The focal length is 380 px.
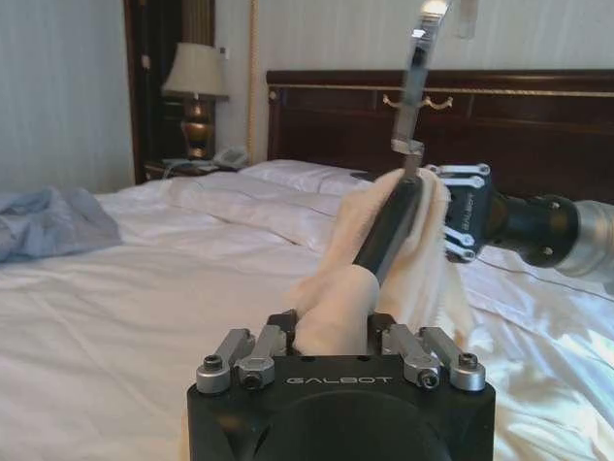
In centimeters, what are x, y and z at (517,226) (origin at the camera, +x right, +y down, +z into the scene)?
(18.3, -0.3, 33.2)

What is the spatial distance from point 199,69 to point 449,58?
1.432 metres

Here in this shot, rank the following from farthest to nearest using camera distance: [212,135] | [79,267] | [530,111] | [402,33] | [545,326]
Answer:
[212,135]
[402,33]
[530,111]
[79,267]
[545,326]

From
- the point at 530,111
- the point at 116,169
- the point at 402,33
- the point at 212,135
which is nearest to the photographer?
the point at 530,111

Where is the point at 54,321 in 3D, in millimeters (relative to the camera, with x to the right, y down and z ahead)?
(-406, 147, 611)

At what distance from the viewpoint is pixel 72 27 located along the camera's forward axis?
9.401ft

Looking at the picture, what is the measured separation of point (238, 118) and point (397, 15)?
120.5 centimetres

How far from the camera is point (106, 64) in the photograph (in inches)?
122.15

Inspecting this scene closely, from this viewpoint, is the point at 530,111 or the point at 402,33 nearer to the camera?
the point at 530,111

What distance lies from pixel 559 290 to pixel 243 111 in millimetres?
2180

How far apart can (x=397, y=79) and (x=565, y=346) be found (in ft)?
4.976

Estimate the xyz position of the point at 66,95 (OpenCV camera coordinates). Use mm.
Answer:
(-1844, -1034, 2930)

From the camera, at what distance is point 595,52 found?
1453 mm

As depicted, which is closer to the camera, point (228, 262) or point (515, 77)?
point (228, 262)

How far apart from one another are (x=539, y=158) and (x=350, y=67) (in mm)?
1037

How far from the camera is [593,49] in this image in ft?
4.774

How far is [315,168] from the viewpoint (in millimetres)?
2040

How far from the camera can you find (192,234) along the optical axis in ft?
3.585

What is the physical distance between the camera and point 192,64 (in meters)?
2.312

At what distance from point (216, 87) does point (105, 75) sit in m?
1.363

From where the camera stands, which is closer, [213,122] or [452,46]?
[452,46]

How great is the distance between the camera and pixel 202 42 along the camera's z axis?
104.07 inches

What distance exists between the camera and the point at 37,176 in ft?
9.509
